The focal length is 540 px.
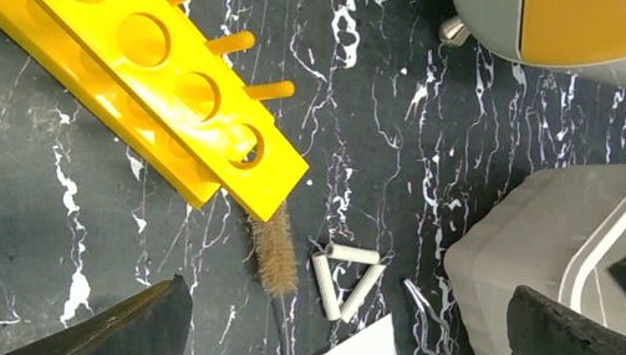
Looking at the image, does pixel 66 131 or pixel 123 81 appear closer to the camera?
pixel 123 81

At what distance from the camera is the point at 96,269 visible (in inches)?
12.42

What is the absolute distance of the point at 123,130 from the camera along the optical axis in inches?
12.16

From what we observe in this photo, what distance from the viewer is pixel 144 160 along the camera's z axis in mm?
327

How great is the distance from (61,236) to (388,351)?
277 mm

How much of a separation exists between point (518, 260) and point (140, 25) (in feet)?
1.036

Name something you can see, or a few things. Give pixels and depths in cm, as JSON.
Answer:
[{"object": "bristle brush", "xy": [273, 262], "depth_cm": 36.1}, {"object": "orange tube rack", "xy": [122, 42], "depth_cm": 23.3}, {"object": "white triangle", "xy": [329, 290], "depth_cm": 40.3}]

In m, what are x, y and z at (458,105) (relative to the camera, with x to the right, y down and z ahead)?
(0.131, -0.064, 0.482)

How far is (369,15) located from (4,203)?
275mm

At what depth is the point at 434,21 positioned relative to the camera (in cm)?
45.7

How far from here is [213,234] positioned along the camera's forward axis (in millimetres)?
356

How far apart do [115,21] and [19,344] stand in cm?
18.5

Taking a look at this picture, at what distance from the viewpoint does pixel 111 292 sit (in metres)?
0.321

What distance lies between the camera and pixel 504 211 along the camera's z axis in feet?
1.620

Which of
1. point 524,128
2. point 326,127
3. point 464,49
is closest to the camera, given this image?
point 326,127

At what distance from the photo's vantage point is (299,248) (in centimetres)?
39.5

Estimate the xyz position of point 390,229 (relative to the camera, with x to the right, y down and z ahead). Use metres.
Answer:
(0.065, 0.044, 0.445)

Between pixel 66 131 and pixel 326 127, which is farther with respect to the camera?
pixel 326 127
